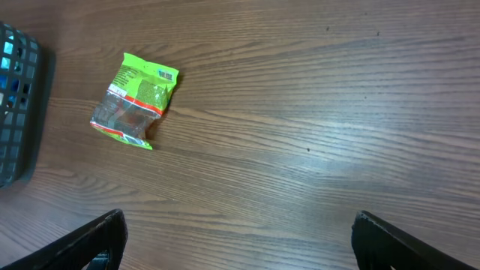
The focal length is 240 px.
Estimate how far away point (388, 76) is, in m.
0.322
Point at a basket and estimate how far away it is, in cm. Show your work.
Position in the image: (27, 68)
Endpoints: (27, 35), (27, 179)
Span in the image = 179 - 35 = 144 px
True span ≈ 33.9 cm
Depth = focal length × true span / span in the image = 240 × 33.9 / 144 = 56.5 cm
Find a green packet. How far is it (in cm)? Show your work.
Position in the image: (133, 104)
Endpoints: (118, 140), (148, 62)
Span in the image = √((148 - 118)² + (140 - 62)²) = 84 px
True span ≈ 15.6 cm
Depth = focal length × true span / span in the image = 240 × 15.6 / 84 = 44.6 cm
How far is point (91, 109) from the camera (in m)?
0.529
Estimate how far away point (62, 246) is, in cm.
6.5
